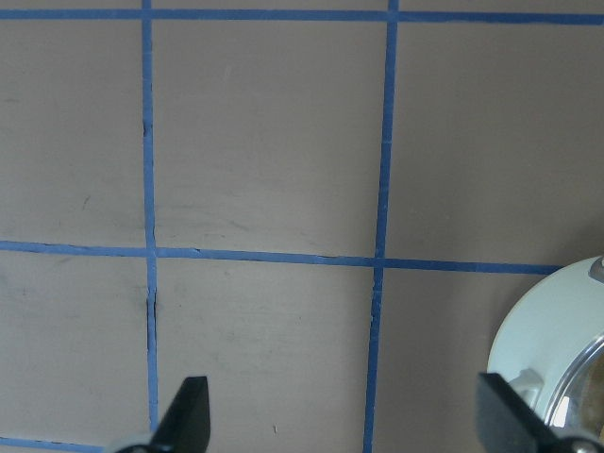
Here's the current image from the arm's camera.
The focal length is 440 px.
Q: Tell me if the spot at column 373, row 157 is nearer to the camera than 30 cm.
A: no
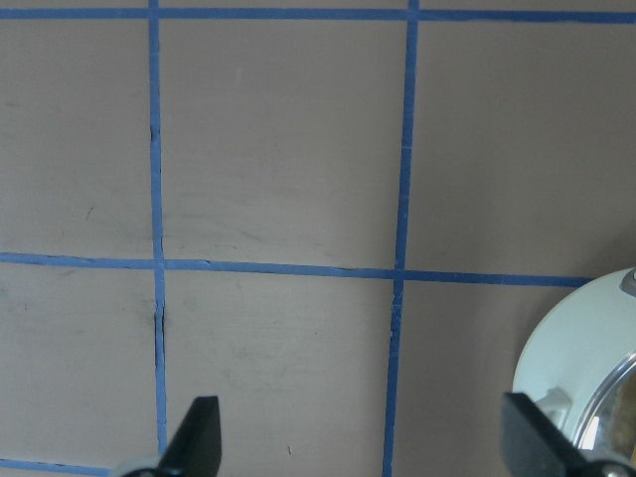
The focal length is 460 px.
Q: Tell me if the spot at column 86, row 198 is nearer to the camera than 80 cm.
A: yes
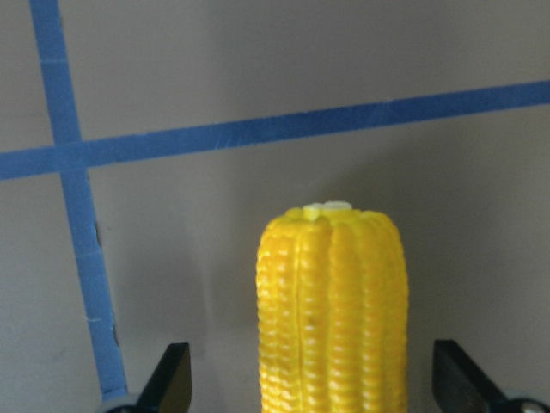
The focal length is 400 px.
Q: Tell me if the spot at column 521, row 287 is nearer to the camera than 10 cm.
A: no
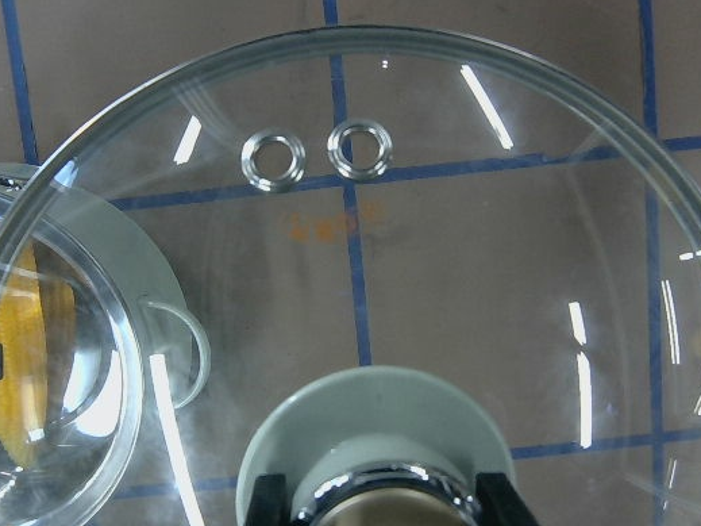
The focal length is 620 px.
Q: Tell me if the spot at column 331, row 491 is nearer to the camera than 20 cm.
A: yes
